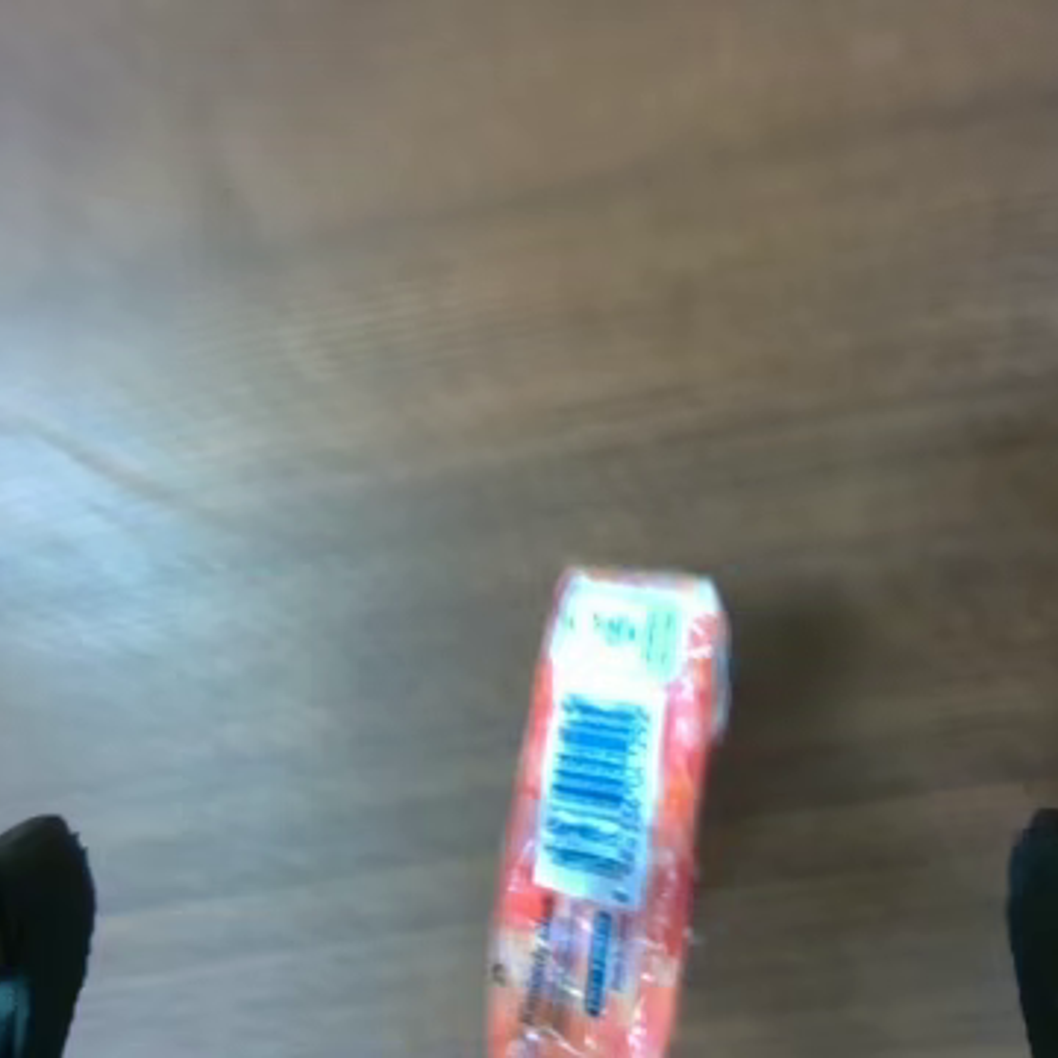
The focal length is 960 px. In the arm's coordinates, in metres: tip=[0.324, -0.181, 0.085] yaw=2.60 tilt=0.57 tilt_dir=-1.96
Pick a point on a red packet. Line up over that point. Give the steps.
Red packet: pixel (627, 718)
Going straight down, the gripper lands at: (573, 799)
Gap right in the image ≈ 0.007 m
Gap up in the image ≈ 0.011 m
Image right, in the arm's axes = (cos(yaw), sin(yaw)) = (cos(2.60), sin(2.60)) = (-0.857, 0.516)
Image up, in the arm's axes = (-sin(yaw), cos(yaw)) = (-0.516, -0.857)
Move = gap right × image right + gap up × image up = 0.007 × (-0.857, 0.516) + 0.011 × (-0.516, -0.857) = (-0.012, -0.006) m
Goal = tip + move = (0.324, -0.181) + (-0.012, -0.006) = (0.312, -0.187) m
Distance to move = √((-0.012)² + (-0.006)²) = 0.013 m
Lined up to begin with (within 0.02 m)? 0.013 < 0.02, so yes
